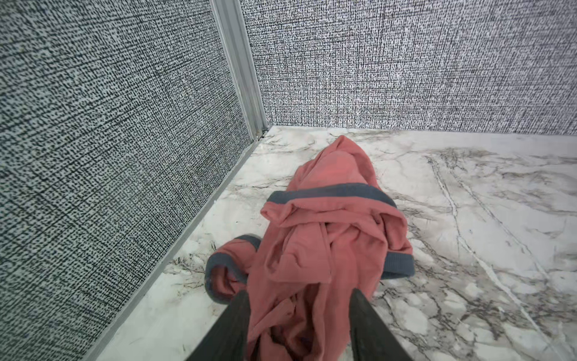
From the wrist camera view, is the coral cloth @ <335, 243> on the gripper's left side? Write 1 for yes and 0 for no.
0
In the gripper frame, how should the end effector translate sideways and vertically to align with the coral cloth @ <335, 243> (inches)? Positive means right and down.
[1.5, 1.6]
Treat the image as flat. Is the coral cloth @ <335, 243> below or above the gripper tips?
above
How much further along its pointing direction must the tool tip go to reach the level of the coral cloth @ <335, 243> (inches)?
3.2
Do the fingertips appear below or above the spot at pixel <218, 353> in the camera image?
above
